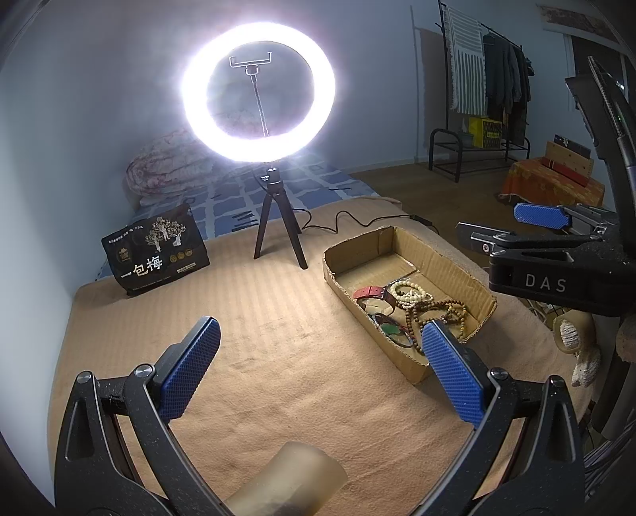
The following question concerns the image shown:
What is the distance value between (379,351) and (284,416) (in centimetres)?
15.9

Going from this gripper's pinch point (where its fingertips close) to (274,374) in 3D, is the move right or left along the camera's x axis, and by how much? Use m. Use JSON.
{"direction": "left", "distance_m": 0.062}

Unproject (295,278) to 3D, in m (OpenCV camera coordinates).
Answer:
(-0.045, 0.053, 0.470)

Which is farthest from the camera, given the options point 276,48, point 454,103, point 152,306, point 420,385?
point 454,103

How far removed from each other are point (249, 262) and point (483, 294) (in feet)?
1.502

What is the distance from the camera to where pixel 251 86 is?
1.104 ft

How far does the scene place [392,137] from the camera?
1.869 meters

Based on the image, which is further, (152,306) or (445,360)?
(152,306)

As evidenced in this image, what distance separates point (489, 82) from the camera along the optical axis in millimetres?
1335

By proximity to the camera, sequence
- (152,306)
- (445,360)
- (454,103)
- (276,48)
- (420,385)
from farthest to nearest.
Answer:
(454,103)
(152,306)
(276,48)
(420,385)
(445,360)

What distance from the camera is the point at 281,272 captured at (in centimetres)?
48.7

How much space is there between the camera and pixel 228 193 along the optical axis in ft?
3.079

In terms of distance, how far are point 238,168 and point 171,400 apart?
1199 millimetres

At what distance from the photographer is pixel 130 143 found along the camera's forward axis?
0.981 metres

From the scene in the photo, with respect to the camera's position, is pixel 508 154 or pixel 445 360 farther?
pixel 508 154

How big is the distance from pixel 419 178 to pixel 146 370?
196.6 centimetres

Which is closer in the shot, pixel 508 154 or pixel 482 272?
pixel 482 272

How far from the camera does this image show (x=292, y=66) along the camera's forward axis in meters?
0.327

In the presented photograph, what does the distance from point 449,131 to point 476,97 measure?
49.1 cm

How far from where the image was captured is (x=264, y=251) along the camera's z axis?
0.552 metres

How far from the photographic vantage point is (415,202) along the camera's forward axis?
4.677ft

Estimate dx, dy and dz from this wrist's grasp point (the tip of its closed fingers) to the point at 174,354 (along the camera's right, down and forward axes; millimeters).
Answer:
(-56, 6, -54)

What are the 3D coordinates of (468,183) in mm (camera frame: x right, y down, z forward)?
(1170, -523, 1606)

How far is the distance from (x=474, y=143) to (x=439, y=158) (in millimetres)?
450

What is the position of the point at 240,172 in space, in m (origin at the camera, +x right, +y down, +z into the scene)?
(-0.388, -0.389, 1.127)

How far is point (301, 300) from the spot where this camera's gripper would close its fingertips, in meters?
0.295

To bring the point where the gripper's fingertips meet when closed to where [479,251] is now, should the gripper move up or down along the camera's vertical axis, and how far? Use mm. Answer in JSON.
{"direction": "up", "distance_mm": 34}
